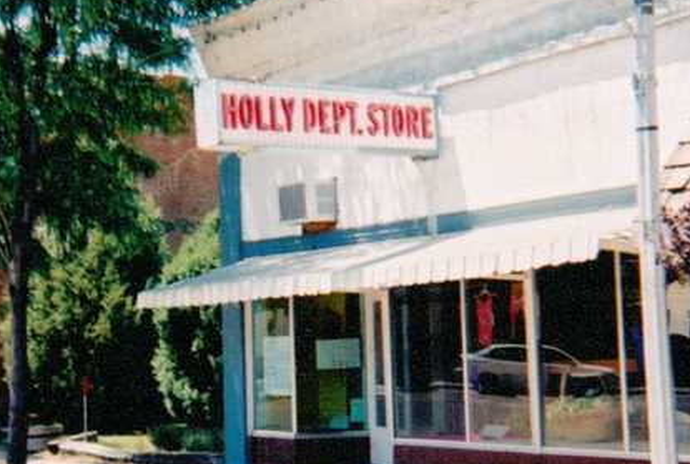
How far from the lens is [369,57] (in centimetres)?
1399

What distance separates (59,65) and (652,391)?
975 centimetres

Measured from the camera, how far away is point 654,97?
817 cm

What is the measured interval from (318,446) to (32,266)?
7.43m

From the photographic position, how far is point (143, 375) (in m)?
23.2

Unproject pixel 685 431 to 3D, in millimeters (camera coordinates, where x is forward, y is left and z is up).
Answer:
(10425, -3117, -1834)

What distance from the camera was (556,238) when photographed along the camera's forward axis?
9.85 meters

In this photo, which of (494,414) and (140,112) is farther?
(140,112)

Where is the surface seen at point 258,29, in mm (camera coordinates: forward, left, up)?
(15237, 1184, 2763)

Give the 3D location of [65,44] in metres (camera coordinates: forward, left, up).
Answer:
(14.39, 3.64, 2.45)

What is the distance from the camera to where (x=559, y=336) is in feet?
38.3

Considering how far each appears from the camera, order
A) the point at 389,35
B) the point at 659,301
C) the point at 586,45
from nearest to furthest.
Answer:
the point at 659,301 < the point at 586,45 < the point at 389,35

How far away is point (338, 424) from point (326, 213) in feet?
9.41

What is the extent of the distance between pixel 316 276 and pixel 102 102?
4910 millimetres

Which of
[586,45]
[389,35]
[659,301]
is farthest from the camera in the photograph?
[389,35]

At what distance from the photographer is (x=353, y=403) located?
14.9 metres

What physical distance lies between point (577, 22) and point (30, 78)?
734 cm

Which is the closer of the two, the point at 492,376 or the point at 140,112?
the point at 492,376

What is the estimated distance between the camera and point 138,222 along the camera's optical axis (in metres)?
18.6

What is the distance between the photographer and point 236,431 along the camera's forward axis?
50.3 ft

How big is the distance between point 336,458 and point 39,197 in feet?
18.0

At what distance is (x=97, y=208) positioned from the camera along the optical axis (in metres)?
15.8

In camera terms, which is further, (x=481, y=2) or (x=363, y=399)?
(x=363, y=399)
